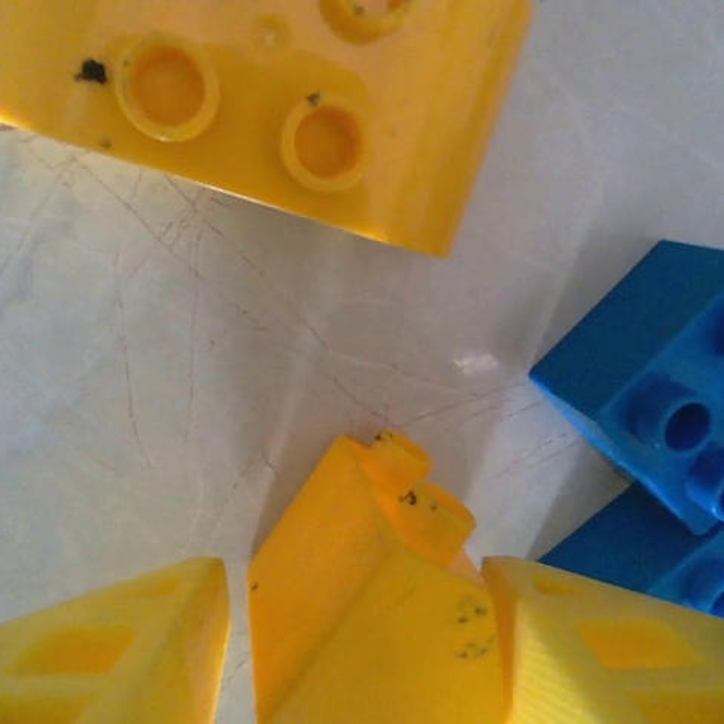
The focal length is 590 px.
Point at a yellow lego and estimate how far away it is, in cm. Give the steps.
Location: (344, 113)
Edge pixels: (20, 127), (490, 127)
Apparent size = 490 - 20 = 470 px
Actual size: about 5.2 cm
Depth = focal length * actual size / apparent size = 590 * 5.2 / 470 = 6.5 cm
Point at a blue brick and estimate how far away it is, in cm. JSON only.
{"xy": [696, 376], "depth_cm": 8.3}
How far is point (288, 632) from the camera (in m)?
0.081
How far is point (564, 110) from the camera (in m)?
0.086
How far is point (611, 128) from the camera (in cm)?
8.9
